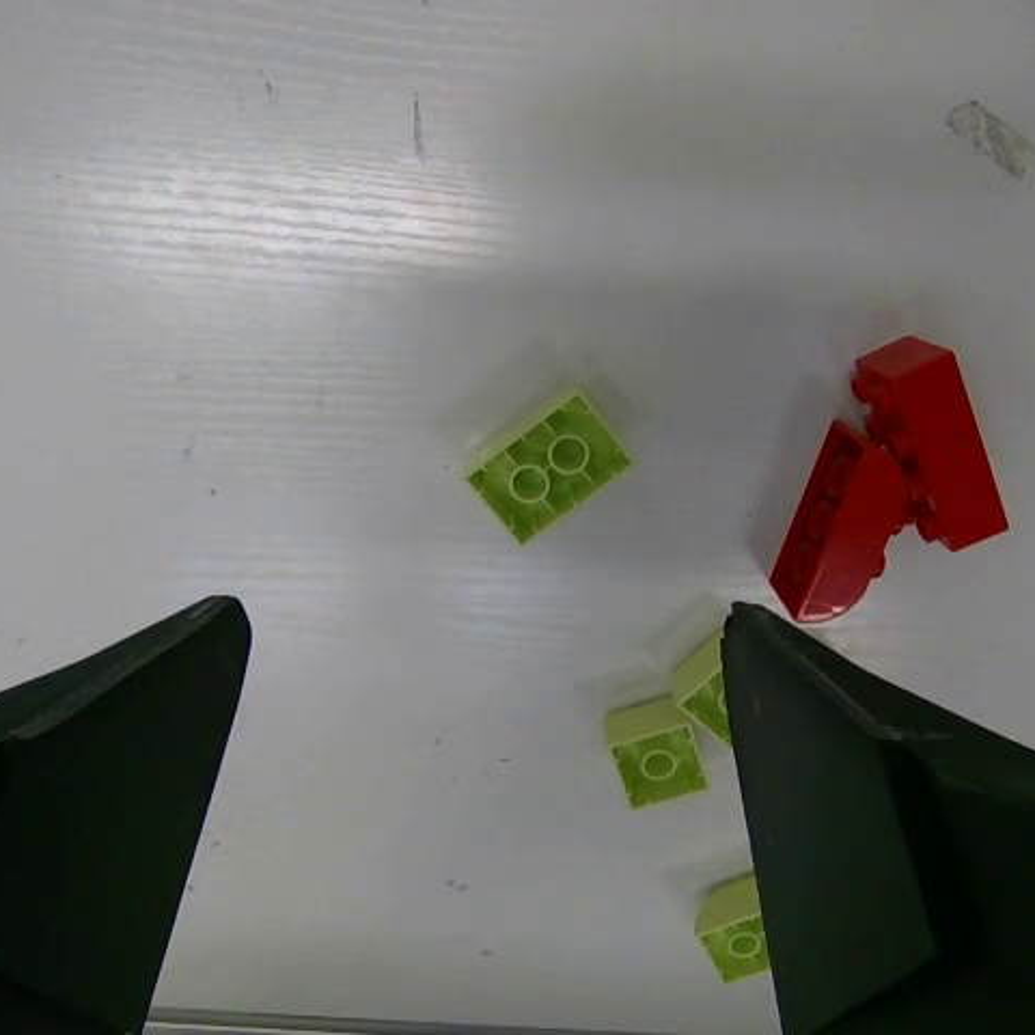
Question: Would a 0.08 m slot accommodate the lime green brick at pixel column 544, row 464 widthwise?
Answer: Yes.

Question: Camera distance of the lime green brick at pixel column 544, row 464? Answer in meters.
Answer: About 0.275 m.

